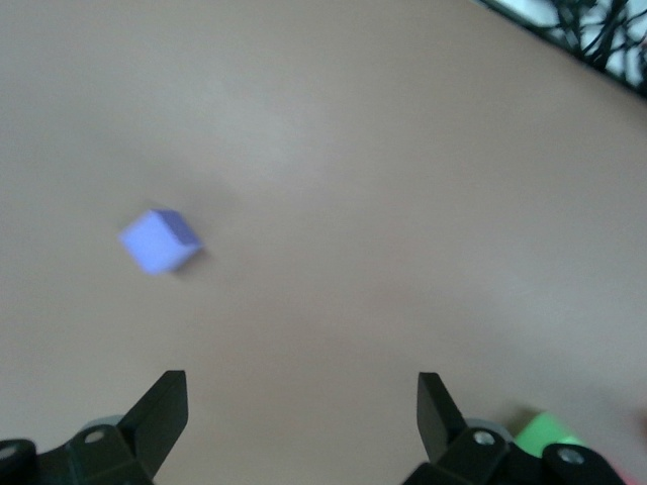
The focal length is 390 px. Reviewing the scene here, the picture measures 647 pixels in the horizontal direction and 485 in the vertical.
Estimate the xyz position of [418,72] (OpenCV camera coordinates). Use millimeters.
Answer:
(118, -226, 504)

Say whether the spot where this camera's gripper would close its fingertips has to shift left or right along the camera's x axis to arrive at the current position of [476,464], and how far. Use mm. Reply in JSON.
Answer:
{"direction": "right", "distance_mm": 47}

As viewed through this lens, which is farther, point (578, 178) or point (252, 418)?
point (252, 418)

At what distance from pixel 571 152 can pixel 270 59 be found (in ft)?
1.339

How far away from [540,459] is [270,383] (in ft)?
1.609

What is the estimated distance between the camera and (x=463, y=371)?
0.526 metres

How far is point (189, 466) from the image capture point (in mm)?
574

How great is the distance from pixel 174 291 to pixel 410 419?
14.81 inches

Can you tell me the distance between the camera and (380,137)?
20.23 inches

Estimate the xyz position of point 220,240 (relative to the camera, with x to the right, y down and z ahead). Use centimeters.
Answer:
(-14.7, -0.8, 54.4)

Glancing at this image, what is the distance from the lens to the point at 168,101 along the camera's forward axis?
537mm

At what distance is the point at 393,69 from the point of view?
0.506 metres

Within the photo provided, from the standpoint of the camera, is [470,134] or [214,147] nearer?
[470,134]

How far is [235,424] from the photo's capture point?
562mm

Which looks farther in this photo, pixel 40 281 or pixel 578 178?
pixel 40 281

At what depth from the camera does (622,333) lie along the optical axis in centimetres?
50.3

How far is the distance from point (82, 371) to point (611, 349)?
74.0 cm

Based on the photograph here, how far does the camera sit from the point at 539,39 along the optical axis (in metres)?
0.488

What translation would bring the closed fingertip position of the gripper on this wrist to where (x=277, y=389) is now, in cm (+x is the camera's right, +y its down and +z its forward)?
(-5.9, 13.9, 38.7)

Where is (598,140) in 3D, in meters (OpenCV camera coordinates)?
(0.343, -0.134, 0.490)

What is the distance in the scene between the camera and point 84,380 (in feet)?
1.902

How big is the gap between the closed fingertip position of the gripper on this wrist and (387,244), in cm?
37.6

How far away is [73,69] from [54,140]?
0.105 metres

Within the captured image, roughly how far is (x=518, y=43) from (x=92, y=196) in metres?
0.610

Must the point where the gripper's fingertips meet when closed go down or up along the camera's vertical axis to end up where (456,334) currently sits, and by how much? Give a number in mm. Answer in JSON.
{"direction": "down", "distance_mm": 56}
